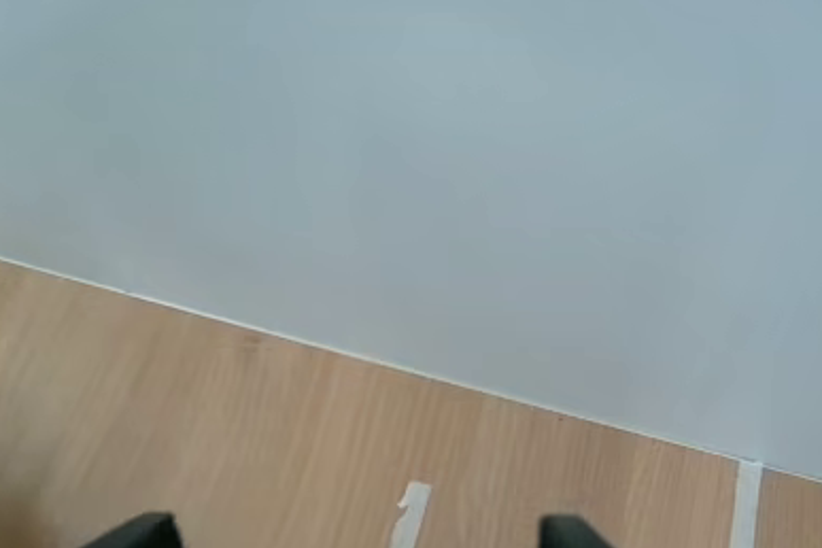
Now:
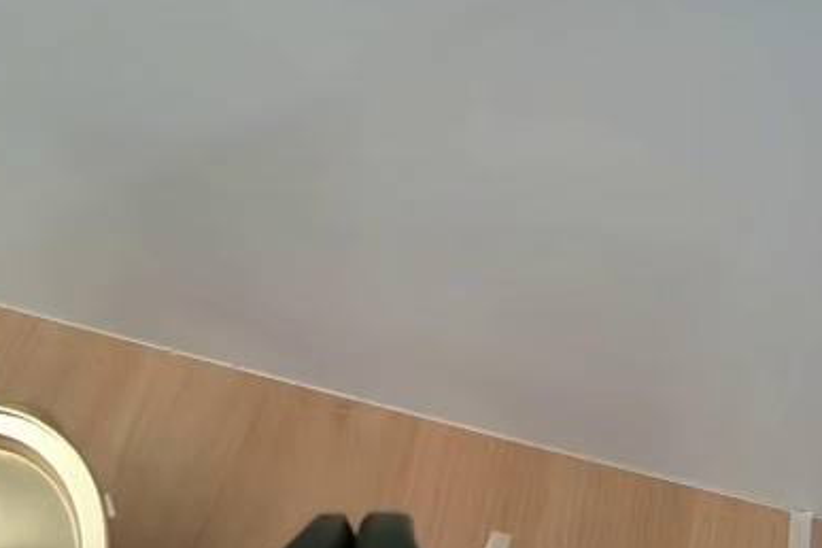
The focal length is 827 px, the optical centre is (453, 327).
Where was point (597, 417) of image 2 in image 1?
[529, 357]
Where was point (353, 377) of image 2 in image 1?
[258, 307]
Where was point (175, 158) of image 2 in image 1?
[10, 47]
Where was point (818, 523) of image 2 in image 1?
[769, 473]
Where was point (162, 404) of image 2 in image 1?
[44, 336]
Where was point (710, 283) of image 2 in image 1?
[654, 213]
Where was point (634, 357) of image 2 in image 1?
[567, 295]
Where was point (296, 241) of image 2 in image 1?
[170, 152]
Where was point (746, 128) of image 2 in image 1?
[699, 20]
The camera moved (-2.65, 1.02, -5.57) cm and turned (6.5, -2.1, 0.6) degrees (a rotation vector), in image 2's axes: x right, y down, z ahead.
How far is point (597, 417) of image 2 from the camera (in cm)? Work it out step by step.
In image 1: (529, 357)
Lens distortion: small
Without the rotation = (529, 357) rotated by (-6.5, 2.1, -0.6) degrees = (562, 451)
Shift in x = 562 − 597 = -35 px
Pixels from centre = 562 − 453 = 109 px
Depth = (focal length × move right − pixels from centre × move ahead) ÷ shift = (827 × (-2.65) − 109 × (-5.57)) ÷ (-35) = (-2191.55 − (-607.13)) ÷ (-35) = -1584.42 ÷ (-35) = 45.3 cm
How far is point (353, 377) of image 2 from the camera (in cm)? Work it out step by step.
In image 1: (258, 307)
Lens distortion: small
Without the rotation = (258, 307) rotated by (-6.5, 2.1, -0.6) degrees = (289, 403)
Shift in x = 289 − 353 = -64 px
Pixels from centre = 289 − 453 = -164 px
Depth = (focal length × move right − pixels from centre × move ahead) ÷ shift = (827 × (-2.65) − (-164) × (-5.57)) ÷ (-64) = (-2191.55 − 913.48) ÷ (-64) = -3105.03 ÷ (-64) = 48.5 cm
